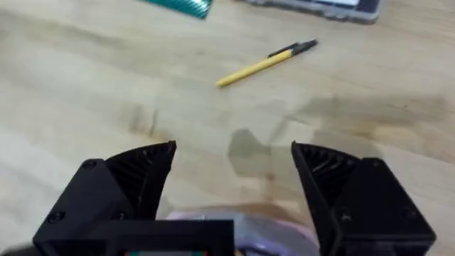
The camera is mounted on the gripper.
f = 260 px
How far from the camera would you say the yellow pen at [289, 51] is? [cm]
About 34.6 centimeters from the camera.

